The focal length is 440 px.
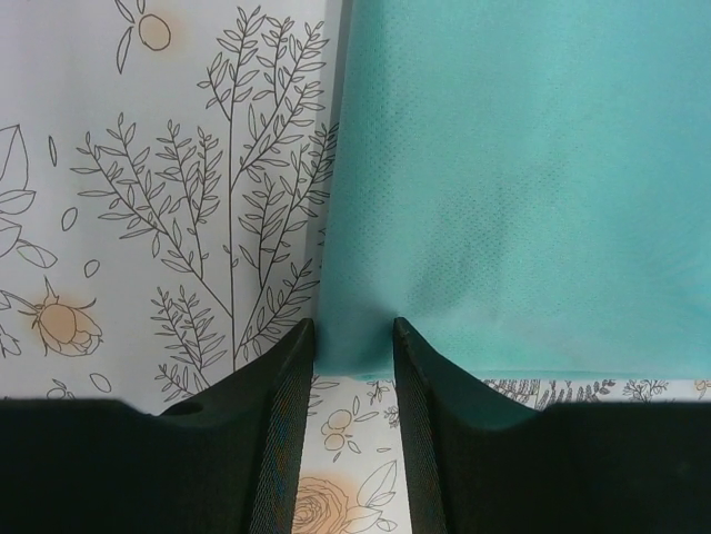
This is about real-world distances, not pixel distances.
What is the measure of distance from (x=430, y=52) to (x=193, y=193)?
0.082 meters

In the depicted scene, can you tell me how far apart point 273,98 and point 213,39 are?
2.2cm

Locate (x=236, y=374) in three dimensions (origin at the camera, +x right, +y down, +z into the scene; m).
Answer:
(-0.026, 0.022, 0.095)

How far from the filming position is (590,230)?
6.26 inches

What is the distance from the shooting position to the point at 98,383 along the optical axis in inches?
5.59

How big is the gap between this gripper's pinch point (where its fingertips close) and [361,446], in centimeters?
5.7

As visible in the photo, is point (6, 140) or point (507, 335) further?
point (507, 335)

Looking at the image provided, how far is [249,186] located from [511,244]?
91mm

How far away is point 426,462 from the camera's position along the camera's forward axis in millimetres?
78

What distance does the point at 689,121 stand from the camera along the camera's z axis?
15.3 centimetres

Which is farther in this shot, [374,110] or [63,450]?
[374,110]

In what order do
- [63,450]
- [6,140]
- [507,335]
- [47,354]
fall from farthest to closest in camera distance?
[507,335] > [47,354] > [6,140] > [63,450]

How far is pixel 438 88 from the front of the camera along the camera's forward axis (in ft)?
0.435

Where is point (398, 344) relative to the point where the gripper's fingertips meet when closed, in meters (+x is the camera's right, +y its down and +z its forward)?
(0.014, 0.002, -0.019)

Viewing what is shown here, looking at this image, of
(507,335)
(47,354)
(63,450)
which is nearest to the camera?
(63,450)

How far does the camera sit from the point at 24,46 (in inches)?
4.31

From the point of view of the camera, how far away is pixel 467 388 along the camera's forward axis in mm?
86

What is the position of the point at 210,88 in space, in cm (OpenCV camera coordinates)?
(-4.1, -5.2, 12.2)

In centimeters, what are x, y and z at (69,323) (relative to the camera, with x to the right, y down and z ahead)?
(-8.9, 1.6, 13.4)

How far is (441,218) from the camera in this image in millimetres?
145

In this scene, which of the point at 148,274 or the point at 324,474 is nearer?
the point at 148,274

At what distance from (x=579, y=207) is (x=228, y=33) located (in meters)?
0.128

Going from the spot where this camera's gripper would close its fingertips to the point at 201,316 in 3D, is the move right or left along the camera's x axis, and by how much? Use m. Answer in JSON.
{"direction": "left", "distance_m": 0.049}

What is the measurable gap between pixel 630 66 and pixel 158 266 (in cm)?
16.7

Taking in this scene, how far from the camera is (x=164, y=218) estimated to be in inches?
5.14

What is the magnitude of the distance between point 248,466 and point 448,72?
120 millimetres

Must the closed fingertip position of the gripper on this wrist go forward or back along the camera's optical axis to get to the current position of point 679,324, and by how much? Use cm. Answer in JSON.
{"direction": "forward", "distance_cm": 3.3}
